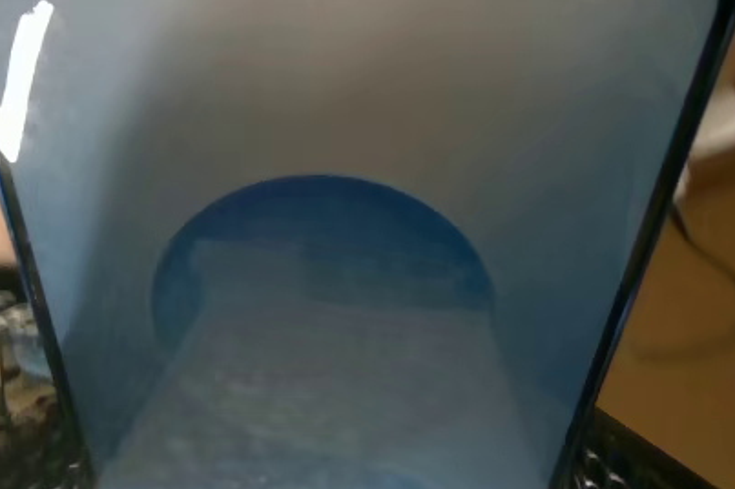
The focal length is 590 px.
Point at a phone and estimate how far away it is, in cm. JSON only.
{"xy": [338, 99], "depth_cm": 6.1}
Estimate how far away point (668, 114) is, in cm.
6.1
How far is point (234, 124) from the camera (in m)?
0.063
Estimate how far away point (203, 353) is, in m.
0.080
